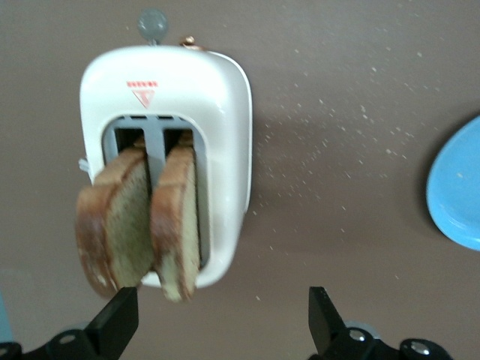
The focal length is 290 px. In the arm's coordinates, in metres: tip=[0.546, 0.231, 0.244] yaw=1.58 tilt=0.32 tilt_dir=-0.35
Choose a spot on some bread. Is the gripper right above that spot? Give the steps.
Bread: at (174, 228)
Going straight down, the gripper lands at: (255, 159)
Gap right in the image ~ -0.036 m
Gap up in the image ~ 0.024 m (as if seen from straight overhead; perspective puts the point's pixel below the landing spot)
Image right, in the arm's axes = (cos(yaw), sin(yaw)) = (cos(1.58), sin(1.58)) = (-0.009, 1.000)
Image up, in the arm's axes = (-sin(yaw), cos(yaw)) = (-1.000, -0.009)
Move = gap right * image right + gap up * image up = -0.036 * (-0.009, 1.000) + 0.024 * (-1.000, -0.009) = (-0.024, -0.036) m
New position = tip + move = (0.546, 0.231) + (-0.024, -0.036) = (0.522, 0.195) m
Distance to move = sqrt((-0.024)**2 + (-0.036)**2) = 0.043 m
Lined up (within 0.02 m)? 0.043 >= 0.02, so no
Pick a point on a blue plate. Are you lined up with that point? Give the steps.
Blue plate: at (454, 178)
Going straight down, the gripper lands at: (255, 159)
Gap right in the image ~ 0.257 m
Gap up in the image ~ -0.019 m
Image right, in the arm's axes = (cos(yaw), sin(yaw)) = (cos(1.58), sin(1.58)) = (-0.009, 1.000)
Image up, in the arm's axes = (-sin(yaw), cos(yaw)) = (-1.000, -0.009)
Move = gap right * image right + gap up * image up = 0.257 * (-0.009, 1.000) + (-0.019) * (-1.000, -0.009) = (0.017, 0.257) m
New position = tip + move = (0.546, 0.231) + (0.017, 0.257) = (0.563, 0.488) m
Distance to move = sqrt(0.017**2 + 0.257**2) = 0.258 m
Lined up (within 0.02 m)? 0.258 >= 0.02, so no
